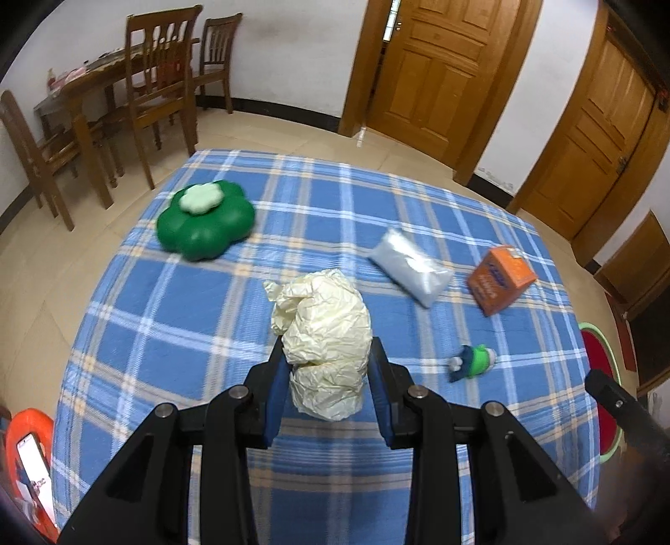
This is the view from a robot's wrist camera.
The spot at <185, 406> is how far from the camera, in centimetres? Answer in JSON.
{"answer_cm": 13.3}
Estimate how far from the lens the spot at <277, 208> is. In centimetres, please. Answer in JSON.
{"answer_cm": 25.2}
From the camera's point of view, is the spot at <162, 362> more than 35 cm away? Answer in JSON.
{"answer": false}
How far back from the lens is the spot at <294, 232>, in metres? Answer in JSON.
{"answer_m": 0.235}
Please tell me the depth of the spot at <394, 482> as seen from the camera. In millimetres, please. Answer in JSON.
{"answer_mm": 123}
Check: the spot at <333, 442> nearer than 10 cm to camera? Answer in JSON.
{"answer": false}
